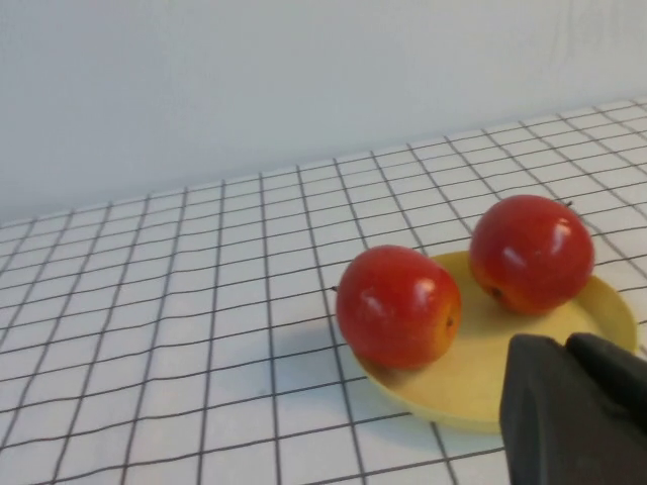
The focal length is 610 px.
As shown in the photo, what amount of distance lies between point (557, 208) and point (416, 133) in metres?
0.393

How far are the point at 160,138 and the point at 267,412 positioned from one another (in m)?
0.441

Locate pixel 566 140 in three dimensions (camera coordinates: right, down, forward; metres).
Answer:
(0.270, -0.120, 0.672)

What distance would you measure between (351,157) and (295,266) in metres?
0.248

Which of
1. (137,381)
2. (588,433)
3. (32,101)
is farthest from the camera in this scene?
(32,101)

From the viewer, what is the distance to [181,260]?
2.006ft

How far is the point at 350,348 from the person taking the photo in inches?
17.55

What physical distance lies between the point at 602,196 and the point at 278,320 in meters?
0.313

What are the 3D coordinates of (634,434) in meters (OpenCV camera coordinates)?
(0.043, 0.025, 0.084)

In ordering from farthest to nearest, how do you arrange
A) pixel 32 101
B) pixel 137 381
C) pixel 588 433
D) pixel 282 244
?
pixel 32 101
pixel 282 244
pixel 137 381
pixel 588 433

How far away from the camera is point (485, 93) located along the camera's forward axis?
2.499 ft

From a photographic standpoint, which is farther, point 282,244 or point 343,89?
point 343,89

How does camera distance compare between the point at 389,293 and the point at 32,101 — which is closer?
the point at 389,293

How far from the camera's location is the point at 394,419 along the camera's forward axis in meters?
0.380

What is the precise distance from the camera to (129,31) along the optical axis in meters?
0.669

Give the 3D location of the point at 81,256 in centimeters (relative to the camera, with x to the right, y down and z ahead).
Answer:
(-25.8, 0.6, 66.5)

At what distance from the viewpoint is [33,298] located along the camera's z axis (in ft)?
1.985

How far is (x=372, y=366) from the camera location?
0.407 m

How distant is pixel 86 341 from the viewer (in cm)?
52.2

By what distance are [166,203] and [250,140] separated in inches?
5.04

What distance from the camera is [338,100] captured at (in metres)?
0.741

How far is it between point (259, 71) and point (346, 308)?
41.3 cm
